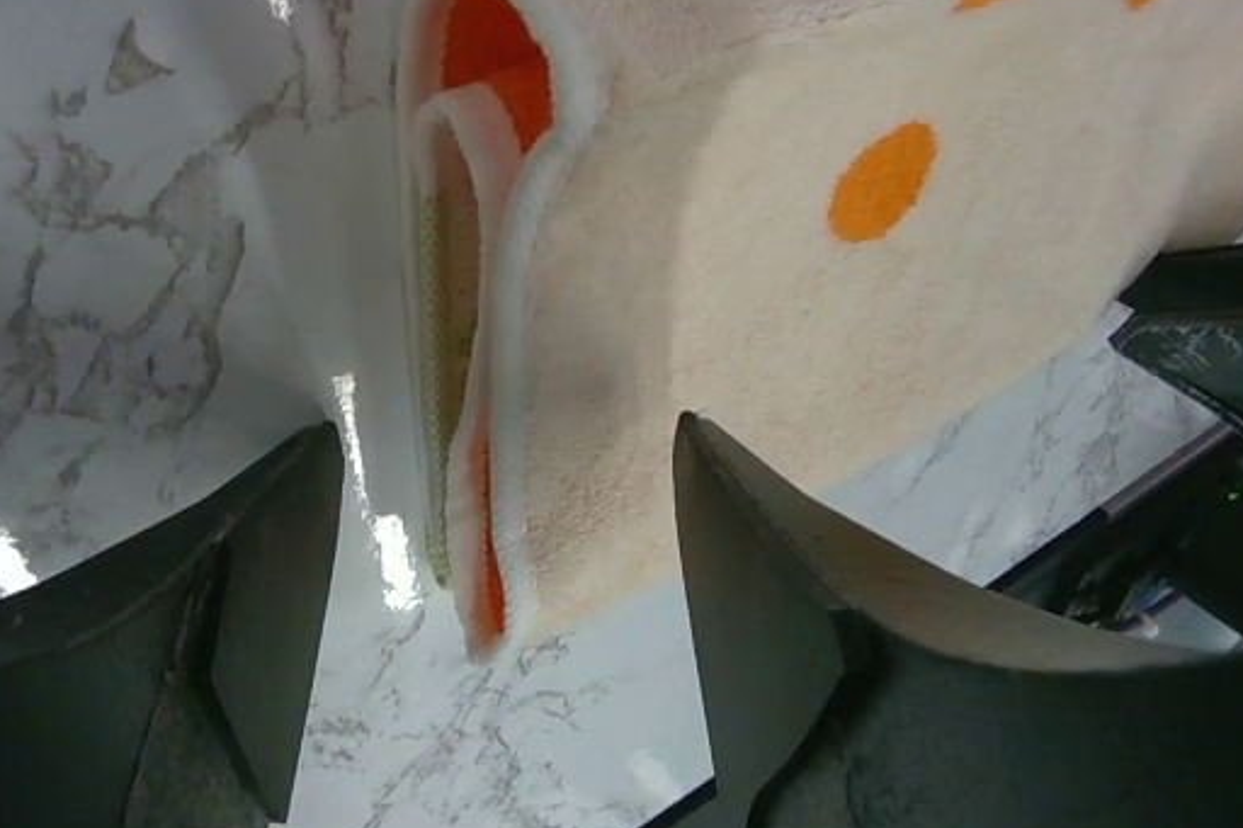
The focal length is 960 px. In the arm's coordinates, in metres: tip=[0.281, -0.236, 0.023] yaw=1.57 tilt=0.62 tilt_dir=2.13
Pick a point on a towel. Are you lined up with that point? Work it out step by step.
Towel: pixel (792, 154)
Spot straight below the gripper: (500, 441)
Offset right in the image ≈ 0.045 m
Offset up in the image ≈ 0.041 m
Image right, in the arm's axes = (cos(yaw), sin(yaw)) = (cos(1.57), sin(1.57)) = (0.001, 1.000)
Image up, in the arm's axes = (-sin(yaw), cos(yaw)) = (-1.000, 0.001)
Move = offset right * image right + offset up * image up = 0.045 * (0.001, 1.000) + 0.041 * (-1.000, 0.001) = (-0.041, 0.045) m
Goal = tip + move = (0.281, -0.236) + (-0.041, 0.045) = (0.240, -0.191) m
Distance to move = sqrt((-0.041)^2 + 0.045^2) = 0.061 m
Lined up (within 0.02 m)? 0.061 >= 0.02, so no
